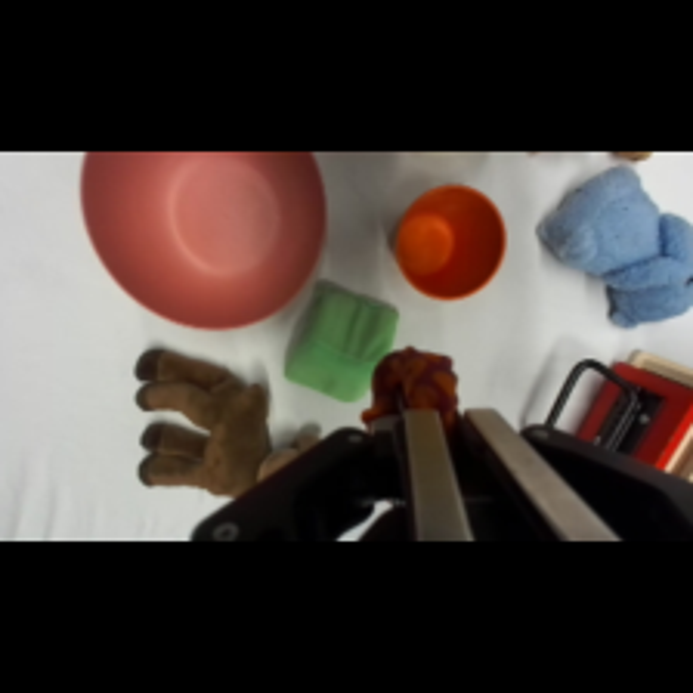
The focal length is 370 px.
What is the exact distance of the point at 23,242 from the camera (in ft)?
1.08

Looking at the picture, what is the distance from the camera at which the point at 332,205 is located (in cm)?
33.4

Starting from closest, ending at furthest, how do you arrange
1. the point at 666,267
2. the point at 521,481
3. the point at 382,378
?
the point at 521,481 → the point at 382,378 → the point at 666,267

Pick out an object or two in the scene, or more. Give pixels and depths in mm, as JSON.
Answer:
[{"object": "brown plush toy", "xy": [202, 425], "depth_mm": 323}, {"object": "pink bowl", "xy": [202, 233], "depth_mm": 331}, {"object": "blue plush", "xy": [626, 239], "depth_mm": 300}, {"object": "red ball", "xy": [409, 375], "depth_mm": 138}, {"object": "green block", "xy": [341, 341], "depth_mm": 321}]

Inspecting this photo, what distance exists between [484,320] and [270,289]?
8.12 inches

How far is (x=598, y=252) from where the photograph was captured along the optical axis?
0.30 meters

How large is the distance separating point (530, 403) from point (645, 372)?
10.1 cm

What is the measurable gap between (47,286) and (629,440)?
54.2 centimetres

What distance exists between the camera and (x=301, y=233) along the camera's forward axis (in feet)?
1.05

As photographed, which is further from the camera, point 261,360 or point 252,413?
point 261,360

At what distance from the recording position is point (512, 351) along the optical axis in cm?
37.7

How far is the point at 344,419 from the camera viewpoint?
0.39 m

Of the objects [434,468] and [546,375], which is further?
[546,375]

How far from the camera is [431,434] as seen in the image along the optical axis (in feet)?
0.34

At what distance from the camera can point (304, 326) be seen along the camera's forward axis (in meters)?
0.33

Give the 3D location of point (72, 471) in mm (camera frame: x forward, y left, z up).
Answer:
(384, 283, -124)

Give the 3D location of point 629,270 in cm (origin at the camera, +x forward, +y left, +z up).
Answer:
(30.8, -23.2, 6.7)

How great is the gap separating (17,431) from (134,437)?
0.11m
